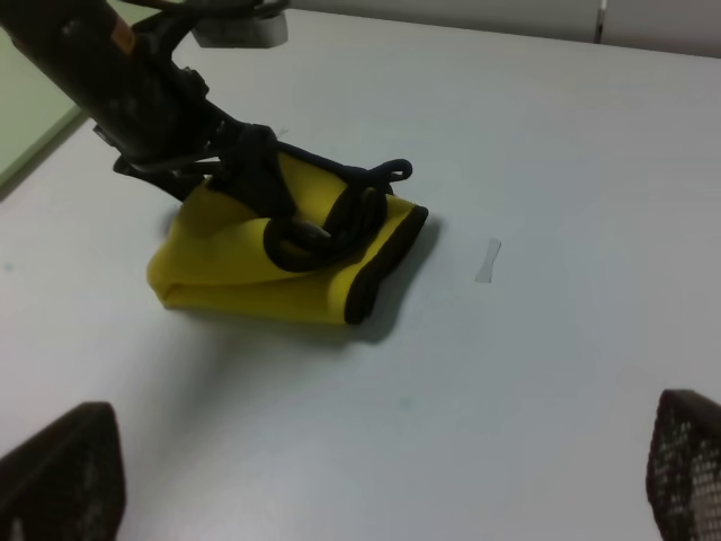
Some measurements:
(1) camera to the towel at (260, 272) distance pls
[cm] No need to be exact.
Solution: Around 43 cm
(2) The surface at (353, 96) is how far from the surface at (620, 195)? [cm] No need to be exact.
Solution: Around 25 cm
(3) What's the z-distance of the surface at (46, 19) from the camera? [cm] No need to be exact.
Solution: Around 30 cm
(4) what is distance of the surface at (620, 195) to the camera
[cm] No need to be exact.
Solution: Around 50 cm
